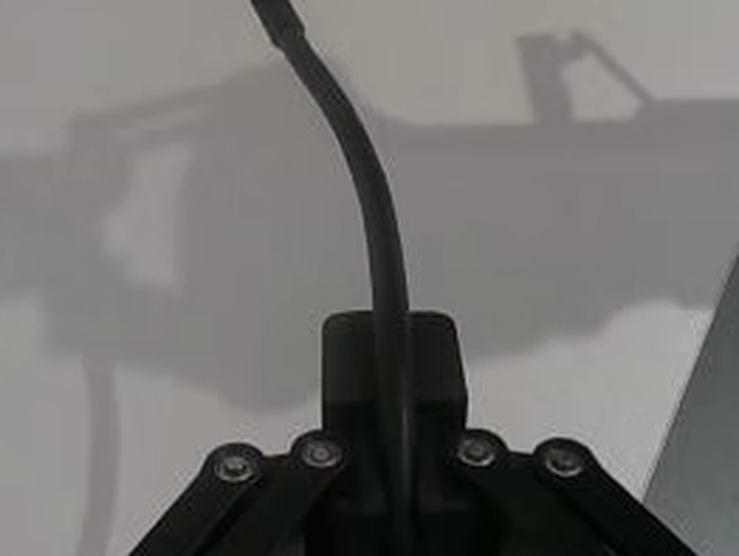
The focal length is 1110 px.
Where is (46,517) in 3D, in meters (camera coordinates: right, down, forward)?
(-0.071, 0.053, 0.244)

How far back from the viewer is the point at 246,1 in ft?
1.187

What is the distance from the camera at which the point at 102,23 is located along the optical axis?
34.2cm

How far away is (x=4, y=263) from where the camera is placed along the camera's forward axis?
0.920ft

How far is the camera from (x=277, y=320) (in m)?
0.286

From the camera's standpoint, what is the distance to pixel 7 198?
293mm

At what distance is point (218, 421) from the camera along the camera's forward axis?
0.866 feet

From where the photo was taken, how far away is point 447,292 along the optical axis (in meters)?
0.299

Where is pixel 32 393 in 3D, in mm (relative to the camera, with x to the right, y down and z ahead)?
(-80, 27, 261)

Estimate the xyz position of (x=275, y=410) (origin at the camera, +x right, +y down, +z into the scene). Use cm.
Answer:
(-2.3, 3.2, 26.8)

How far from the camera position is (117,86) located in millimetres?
327

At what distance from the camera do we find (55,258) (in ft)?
0.934

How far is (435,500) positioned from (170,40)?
0.209 meters
